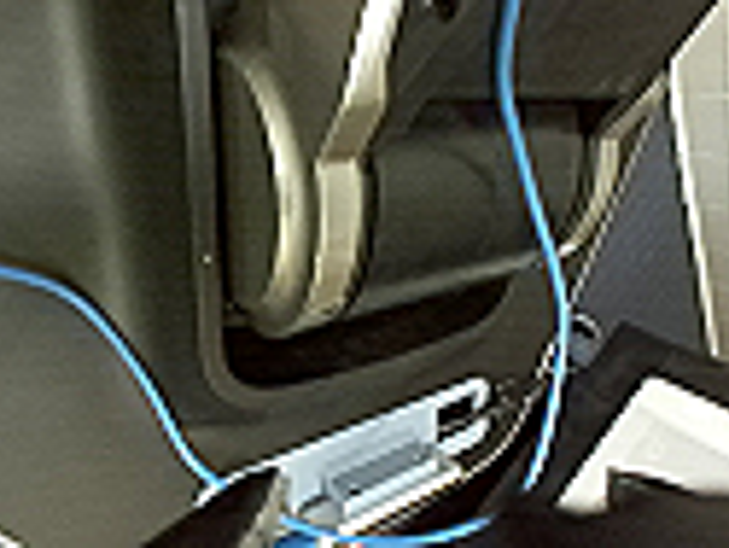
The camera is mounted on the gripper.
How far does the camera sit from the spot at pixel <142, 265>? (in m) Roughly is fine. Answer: about 0.22 m
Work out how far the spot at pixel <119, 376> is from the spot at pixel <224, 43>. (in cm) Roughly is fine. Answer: about 15 cm
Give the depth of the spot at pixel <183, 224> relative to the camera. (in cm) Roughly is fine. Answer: about 21 cm
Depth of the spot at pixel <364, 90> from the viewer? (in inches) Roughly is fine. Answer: about 6 in
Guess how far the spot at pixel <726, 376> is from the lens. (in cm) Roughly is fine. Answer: about 81 cm
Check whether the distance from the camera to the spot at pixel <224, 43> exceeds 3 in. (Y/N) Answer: Y
